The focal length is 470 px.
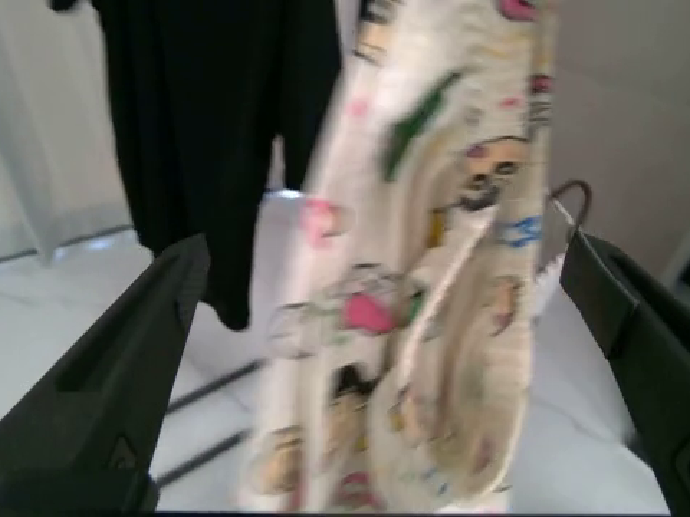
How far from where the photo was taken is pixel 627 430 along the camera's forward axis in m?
1.045

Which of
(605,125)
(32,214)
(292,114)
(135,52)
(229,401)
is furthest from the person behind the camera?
(605,125)

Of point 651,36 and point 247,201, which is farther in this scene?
point 651,36

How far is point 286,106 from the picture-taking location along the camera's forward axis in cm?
47.5

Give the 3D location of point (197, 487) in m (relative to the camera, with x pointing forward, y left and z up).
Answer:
(0.862, 0.272, -0.425)

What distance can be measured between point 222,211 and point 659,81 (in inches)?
51.80

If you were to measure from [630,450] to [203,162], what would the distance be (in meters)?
1.056

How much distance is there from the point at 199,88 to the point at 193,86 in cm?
1.1

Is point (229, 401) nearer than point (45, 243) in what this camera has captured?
Yes

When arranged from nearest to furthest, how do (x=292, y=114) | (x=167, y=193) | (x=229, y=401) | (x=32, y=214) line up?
(x=292, y=114) → (x=167, y=193) → (x=229, y=401) → (x=32, y=214)

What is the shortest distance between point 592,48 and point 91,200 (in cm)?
154.5

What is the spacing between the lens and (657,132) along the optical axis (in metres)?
1.313

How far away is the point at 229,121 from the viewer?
20.23 inches

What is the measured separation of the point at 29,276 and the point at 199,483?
0.791 m

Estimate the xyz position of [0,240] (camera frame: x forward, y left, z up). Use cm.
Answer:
(125.3, 92.3, 4.8)

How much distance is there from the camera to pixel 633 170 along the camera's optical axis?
138.0cm

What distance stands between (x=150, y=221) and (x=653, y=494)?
42.95 inches

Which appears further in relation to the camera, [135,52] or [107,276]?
[107,276]

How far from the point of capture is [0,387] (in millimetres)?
991

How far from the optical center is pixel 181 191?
0.631 meters

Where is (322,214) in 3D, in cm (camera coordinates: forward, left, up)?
(19.8, 0.9, 1.8)

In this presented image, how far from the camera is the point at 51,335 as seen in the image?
111.4cm

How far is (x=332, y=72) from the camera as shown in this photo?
0.452 m
